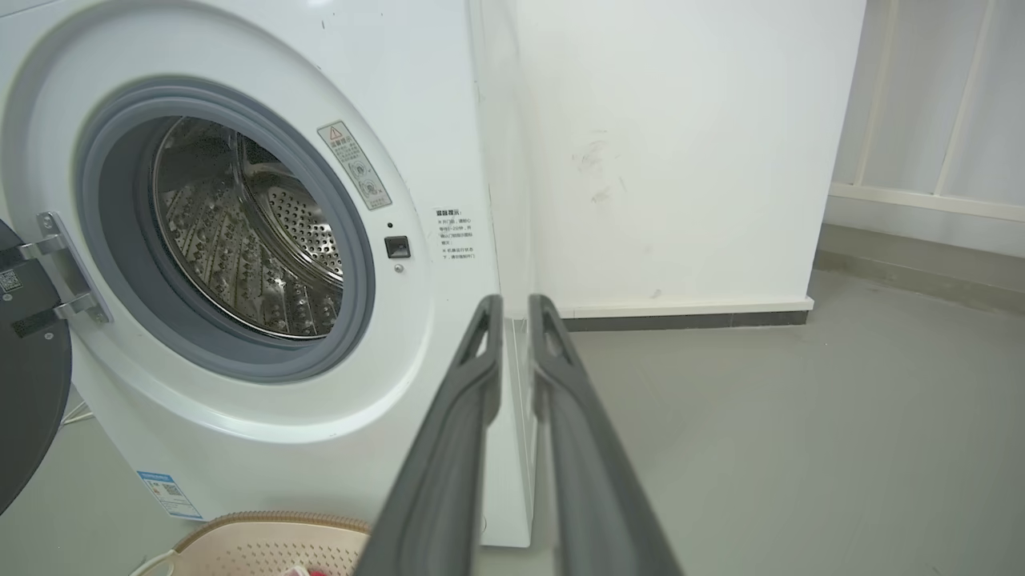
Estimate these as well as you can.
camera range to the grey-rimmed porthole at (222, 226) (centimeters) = 73.5
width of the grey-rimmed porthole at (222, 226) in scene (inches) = 13.3
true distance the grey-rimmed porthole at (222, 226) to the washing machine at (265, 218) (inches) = 4.4
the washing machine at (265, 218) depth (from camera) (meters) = 0.840
